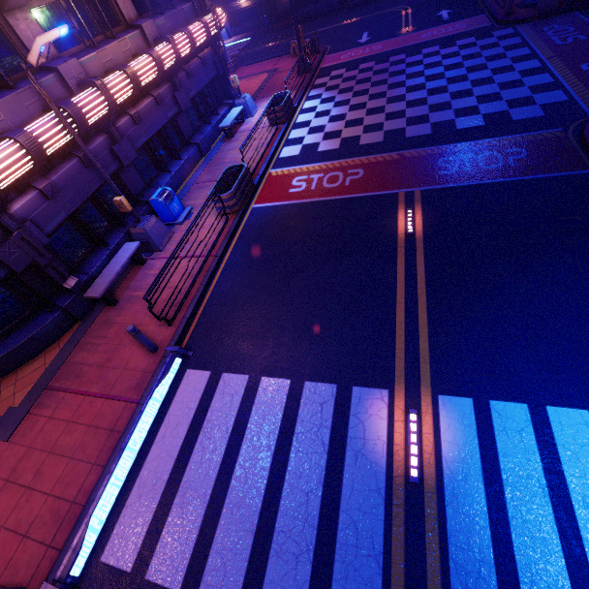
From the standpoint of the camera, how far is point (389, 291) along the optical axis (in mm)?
7793

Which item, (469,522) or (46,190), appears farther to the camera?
(46,190)

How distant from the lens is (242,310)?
8.64 m

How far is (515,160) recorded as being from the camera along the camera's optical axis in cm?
984

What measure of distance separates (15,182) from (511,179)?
14.0m

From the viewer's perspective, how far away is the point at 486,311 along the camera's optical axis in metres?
6.78

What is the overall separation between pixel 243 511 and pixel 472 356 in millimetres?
5224

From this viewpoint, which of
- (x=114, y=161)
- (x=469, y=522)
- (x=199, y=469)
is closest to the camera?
(x=469, y=522)

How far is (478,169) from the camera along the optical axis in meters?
10.0

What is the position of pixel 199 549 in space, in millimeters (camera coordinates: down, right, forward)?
(4377, -1636, 5277)

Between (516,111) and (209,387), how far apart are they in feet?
46.9

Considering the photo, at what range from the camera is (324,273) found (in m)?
8.77

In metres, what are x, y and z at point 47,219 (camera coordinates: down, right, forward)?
(-2.22, -7.30, 9.09)

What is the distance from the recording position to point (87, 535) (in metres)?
5.73

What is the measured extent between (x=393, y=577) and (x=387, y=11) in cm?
3801

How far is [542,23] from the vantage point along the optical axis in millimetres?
16483

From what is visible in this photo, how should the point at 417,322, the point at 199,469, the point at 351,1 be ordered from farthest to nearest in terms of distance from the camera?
the point at 351,1 > the point at 417,322 > the point at 199,469

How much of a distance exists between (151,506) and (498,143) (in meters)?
14.2

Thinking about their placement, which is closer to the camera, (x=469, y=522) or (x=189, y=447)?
(x=469, y=522)

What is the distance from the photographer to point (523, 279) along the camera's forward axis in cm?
706

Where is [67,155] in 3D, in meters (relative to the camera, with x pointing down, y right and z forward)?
(-4.30, -7.03, 9.52)

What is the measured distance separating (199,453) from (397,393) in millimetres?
4217
